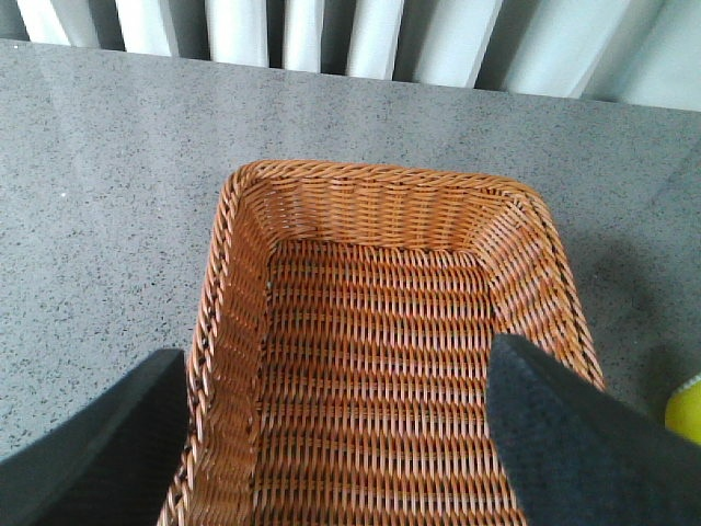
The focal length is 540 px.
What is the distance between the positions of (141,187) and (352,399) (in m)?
0.256

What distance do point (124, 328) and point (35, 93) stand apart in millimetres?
279

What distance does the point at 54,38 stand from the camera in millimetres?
555

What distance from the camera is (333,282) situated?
40.7 centimetres

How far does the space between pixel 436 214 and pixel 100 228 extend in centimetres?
26.7

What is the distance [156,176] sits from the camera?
469 millimetres

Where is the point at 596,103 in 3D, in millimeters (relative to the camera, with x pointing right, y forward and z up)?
(280, 618, 154)

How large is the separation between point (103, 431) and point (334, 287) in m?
0.329

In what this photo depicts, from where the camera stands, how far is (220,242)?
35.5 centimetres

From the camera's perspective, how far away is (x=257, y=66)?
586mm

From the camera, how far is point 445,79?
602 mm

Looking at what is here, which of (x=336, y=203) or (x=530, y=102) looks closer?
(x=336, y=203)

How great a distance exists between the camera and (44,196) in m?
0.441

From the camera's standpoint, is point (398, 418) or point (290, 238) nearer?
point (398, 418)

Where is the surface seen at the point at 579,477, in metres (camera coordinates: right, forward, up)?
(0.032, 0.077, -0.034)

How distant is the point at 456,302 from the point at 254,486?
191mm

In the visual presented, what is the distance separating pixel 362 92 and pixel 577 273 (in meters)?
0.286

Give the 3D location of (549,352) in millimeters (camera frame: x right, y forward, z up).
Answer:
(130, 354, -74)

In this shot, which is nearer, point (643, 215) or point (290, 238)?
point (290, 238)

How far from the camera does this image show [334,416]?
1.134 ft

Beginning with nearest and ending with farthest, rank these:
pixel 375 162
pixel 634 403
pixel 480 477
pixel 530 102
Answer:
pixel 480 477 → pixel 634 403 → pixel 375 162 → pixel 530 102

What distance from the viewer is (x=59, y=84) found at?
525 mm

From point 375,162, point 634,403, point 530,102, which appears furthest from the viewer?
point 530,102
